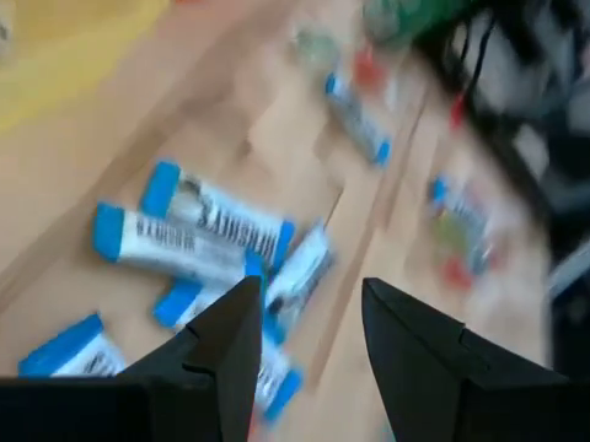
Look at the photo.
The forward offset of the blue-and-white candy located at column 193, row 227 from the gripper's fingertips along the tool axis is 4.0 inches.
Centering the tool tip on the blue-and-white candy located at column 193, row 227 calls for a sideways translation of 2.2 inches left.
